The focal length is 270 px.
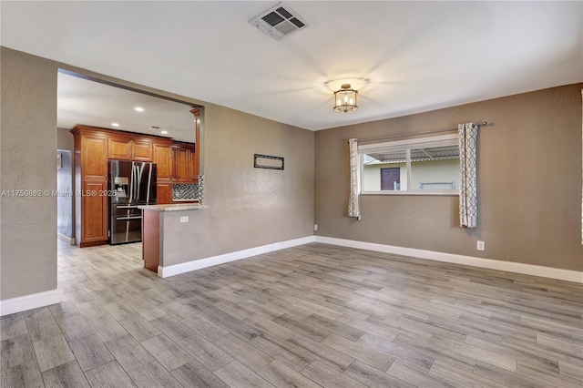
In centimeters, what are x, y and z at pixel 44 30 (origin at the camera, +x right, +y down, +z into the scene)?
(-200, -132, 216)

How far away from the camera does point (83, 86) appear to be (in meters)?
3.41

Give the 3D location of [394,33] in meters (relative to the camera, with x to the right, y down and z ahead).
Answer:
(0.85, -1.32, 2.20)

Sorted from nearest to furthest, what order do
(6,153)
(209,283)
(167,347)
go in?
(167,347)
(6,153)
(209,283)

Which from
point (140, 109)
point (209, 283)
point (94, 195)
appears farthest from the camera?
point (94, 195)

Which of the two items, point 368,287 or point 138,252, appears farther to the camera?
point 138,252

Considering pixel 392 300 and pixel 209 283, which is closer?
pixel 392 300

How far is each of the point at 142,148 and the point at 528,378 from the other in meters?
6.99

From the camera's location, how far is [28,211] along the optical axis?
8.27 ft

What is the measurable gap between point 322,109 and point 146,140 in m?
4.30

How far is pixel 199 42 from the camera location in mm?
2348

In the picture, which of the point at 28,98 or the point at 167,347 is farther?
the point at 28,98

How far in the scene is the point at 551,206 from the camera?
11.3ft

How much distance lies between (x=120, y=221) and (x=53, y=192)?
3.30 meters

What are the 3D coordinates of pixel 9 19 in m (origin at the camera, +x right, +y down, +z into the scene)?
(-2.14, -1.32, 2.03)

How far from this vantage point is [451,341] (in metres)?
2.01

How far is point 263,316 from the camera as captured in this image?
240 cm

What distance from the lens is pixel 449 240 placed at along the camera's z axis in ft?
13.7

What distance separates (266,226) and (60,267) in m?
3.14

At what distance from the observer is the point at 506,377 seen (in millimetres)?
1625

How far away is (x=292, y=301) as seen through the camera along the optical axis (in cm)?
273

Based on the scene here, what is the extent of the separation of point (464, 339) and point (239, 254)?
3.21 metres

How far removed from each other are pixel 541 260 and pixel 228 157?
4556 mm
